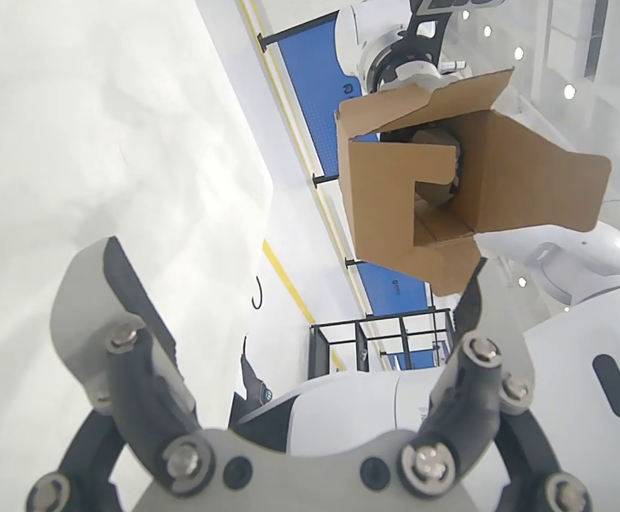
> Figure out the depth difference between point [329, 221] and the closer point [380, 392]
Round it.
Estimated 355cm.
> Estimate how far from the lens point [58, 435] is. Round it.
Roughly 21cm.
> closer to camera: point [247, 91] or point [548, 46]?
Point [247, 91], I think.
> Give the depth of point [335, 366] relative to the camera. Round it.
301cm, roughly.
